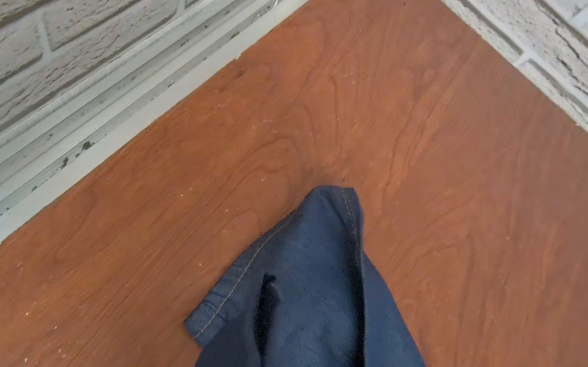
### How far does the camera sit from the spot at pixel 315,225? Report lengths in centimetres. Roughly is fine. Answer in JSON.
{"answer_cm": 31}

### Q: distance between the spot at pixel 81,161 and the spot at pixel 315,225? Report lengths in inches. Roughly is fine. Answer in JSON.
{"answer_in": 8}

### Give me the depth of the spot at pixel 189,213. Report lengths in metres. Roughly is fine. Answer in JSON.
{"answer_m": 0.29}

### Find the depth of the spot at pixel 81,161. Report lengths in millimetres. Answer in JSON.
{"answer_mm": 289}

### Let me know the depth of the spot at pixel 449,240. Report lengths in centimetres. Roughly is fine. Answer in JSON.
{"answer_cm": 38}

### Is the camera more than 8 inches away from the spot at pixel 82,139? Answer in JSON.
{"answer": true}

